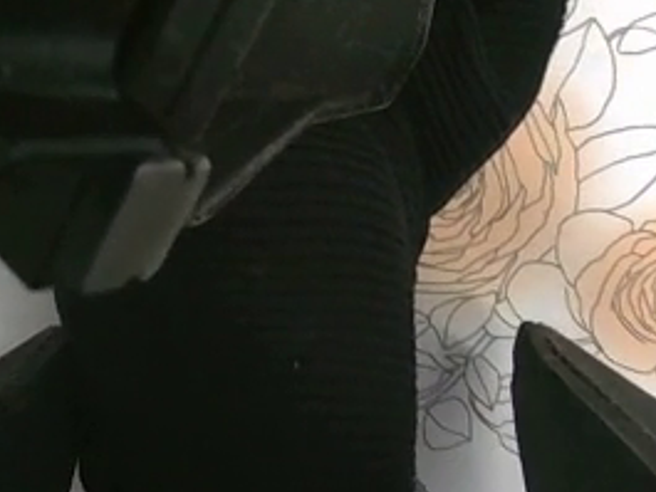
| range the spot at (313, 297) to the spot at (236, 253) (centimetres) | 1.1 |
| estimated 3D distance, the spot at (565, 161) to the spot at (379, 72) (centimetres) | 5.3 |
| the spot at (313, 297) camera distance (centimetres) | 11.5 |
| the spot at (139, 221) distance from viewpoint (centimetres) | 5.5 |
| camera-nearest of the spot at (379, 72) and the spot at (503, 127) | spot at (379, 72) |
